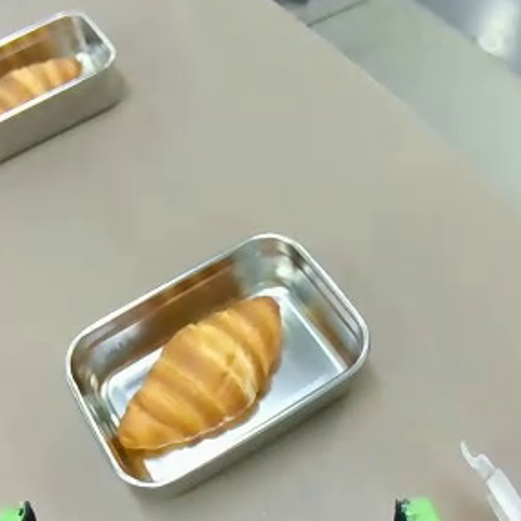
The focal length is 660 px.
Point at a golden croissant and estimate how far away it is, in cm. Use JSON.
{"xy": [211, 374], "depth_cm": 42.9}
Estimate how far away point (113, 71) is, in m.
0.613
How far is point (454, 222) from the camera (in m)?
0.501
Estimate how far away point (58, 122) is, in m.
0.626
